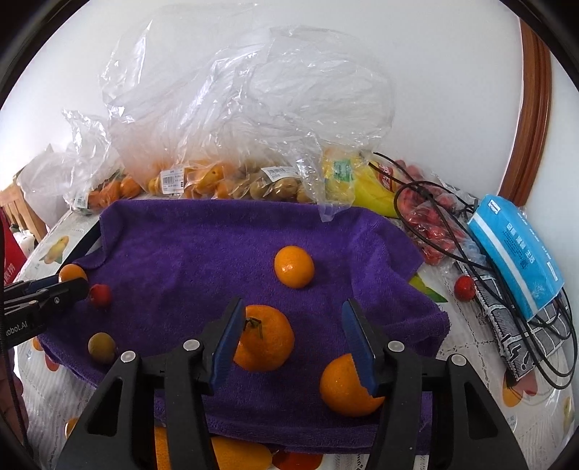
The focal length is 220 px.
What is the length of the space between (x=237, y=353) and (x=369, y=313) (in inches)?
3.71

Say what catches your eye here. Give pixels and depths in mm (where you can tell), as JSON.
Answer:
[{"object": "red fruit", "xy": [464, 287], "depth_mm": 174}, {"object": "smaller orange", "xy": [294, 266], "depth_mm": 175}, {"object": "stemmed mandarin", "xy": [263, 338], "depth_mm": 117}, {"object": "blue packet", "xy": [513, 253]}]

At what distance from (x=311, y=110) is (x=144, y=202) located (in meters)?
0.221

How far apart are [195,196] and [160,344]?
0.672 ft

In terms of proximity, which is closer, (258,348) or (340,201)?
(258,348)

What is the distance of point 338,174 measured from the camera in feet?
0.852

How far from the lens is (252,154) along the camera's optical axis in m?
0.274

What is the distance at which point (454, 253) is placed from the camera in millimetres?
195

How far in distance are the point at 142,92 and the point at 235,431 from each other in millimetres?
275

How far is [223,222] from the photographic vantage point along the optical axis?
23.9 centimetres

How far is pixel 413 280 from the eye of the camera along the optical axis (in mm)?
195

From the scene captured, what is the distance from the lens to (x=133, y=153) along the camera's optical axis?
0.213 m

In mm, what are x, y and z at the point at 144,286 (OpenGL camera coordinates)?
(-141, -39, -175)

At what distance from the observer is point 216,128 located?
222 mm

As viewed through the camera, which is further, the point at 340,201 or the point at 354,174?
the point at 354,174

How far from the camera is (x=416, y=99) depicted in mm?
274

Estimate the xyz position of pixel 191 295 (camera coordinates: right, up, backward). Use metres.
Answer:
(-0.087, -0.042, -0.174)
